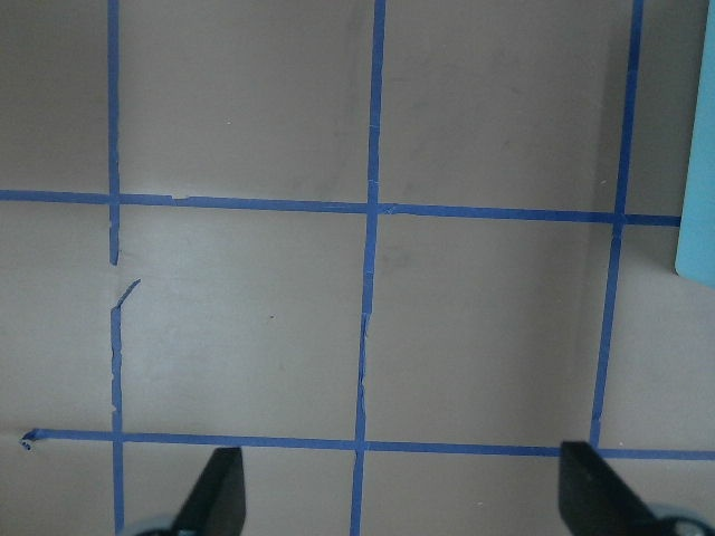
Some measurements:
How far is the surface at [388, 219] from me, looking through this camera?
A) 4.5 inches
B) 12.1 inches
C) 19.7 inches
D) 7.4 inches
C) 19.7 inches
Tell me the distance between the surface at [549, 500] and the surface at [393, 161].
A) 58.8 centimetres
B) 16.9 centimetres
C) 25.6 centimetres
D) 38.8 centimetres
D) 38.8 centimetres
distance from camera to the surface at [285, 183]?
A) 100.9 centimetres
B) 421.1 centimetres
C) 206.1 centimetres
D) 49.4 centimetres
D) 49.4 centimetres
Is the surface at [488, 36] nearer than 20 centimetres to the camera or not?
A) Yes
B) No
B) No
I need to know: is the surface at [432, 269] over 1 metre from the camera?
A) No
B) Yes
A) No
